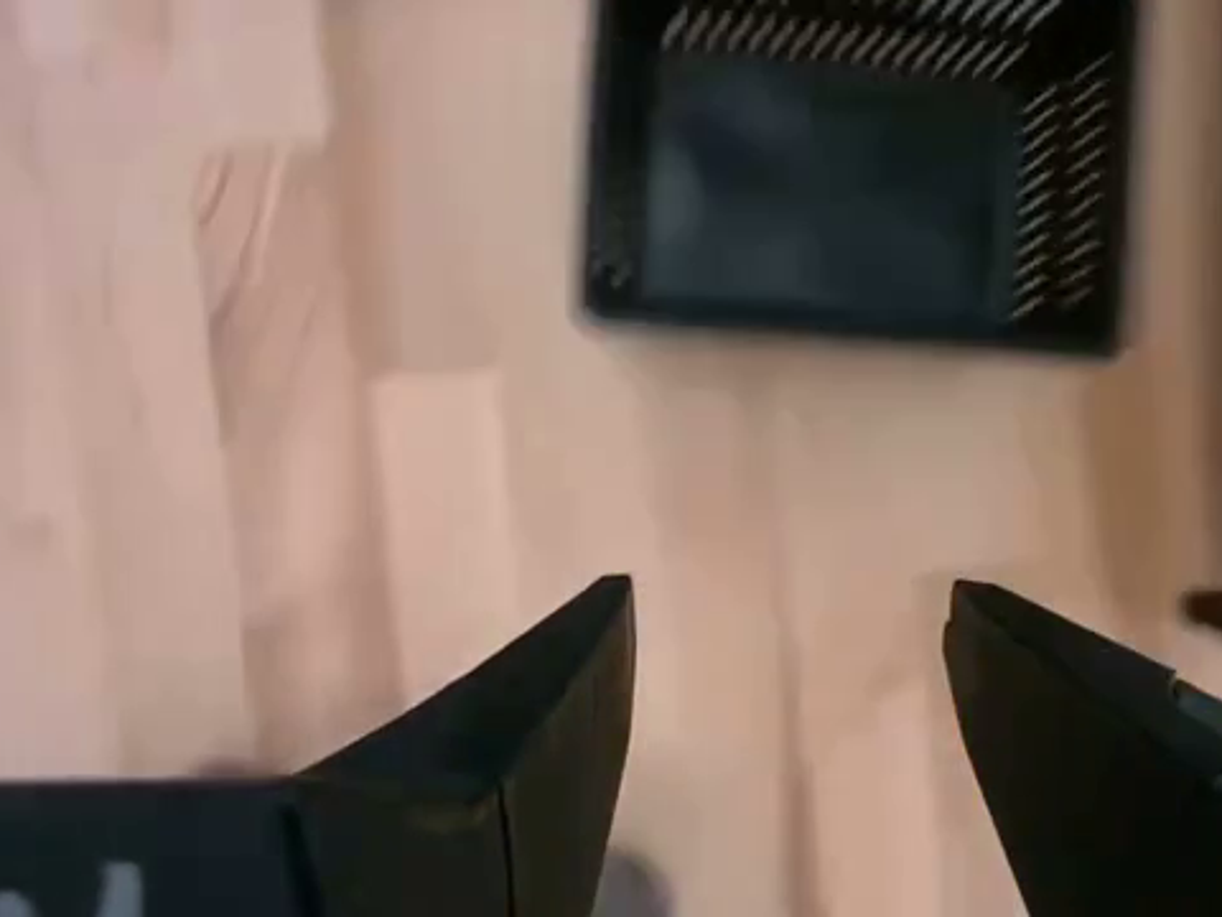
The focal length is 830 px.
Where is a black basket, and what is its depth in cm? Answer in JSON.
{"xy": [856, 164], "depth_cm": 28.6}
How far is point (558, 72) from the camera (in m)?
0.279
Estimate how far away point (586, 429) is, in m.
0.286
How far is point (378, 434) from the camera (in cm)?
28.1
